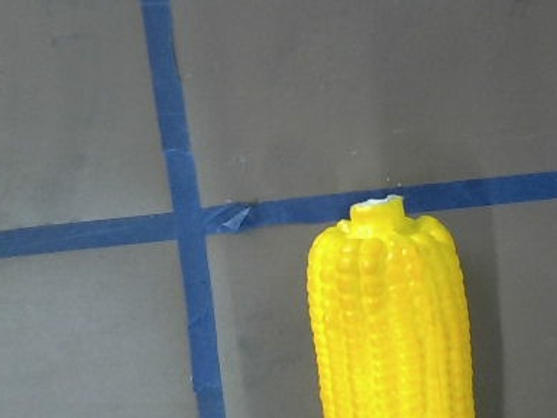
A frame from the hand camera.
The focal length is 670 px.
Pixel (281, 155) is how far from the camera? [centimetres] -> 23.4 cm.
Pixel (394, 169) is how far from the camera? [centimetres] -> 23.2 cm.
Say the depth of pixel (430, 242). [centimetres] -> 20.1 cm.
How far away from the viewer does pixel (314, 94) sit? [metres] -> 0.230 m.
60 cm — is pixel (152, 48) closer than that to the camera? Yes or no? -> Yes.
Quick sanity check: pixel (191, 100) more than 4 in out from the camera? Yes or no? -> Yes.
